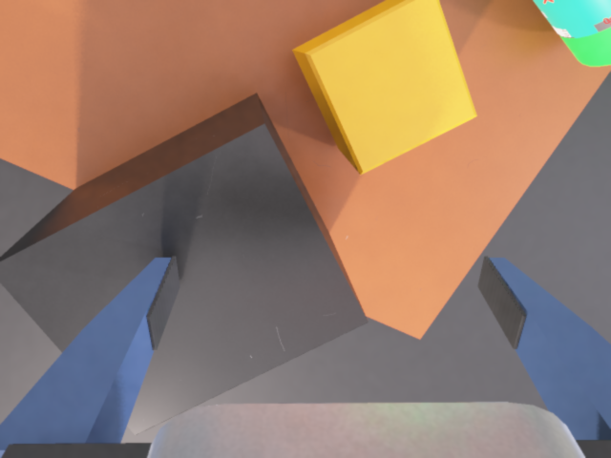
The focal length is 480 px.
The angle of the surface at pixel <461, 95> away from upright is 89 deg.
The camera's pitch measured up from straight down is 23 deg.
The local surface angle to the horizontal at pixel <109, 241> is 0 deg.
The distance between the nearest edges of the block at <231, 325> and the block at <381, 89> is 0.021 m.
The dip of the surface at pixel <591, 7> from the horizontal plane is 58 deg.
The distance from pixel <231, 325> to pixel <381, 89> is 0.094 m.
